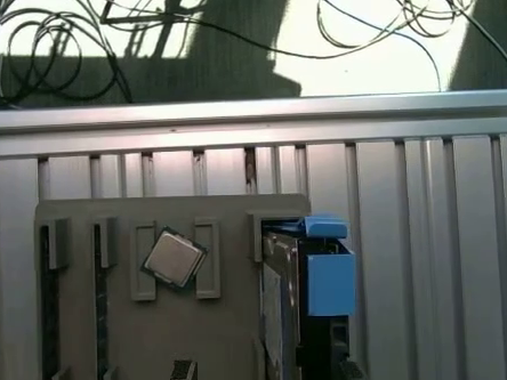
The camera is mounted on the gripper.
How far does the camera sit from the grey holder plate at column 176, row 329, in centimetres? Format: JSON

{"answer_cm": 33.8}

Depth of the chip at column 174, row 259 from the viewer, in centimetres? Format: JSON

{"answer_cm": 32.8}

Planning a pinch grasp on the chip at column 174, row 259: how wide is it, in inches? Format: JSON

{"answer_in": 1.5}

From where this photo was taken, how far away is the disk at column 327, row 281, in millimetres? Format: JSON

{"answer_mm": 193}

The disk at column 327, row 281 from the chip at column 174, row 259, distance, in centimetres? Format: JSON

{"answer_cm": 16.1}

